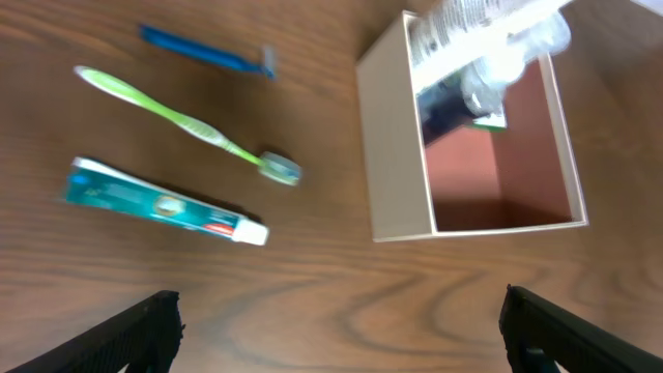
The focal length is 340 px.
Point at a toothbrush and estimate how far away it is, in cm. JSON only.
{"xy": [280, 169], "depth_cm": 29.2}
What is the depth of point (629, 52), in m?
0.631
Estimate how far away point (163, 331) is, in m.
0.087
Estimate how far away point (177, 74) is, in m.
0.289
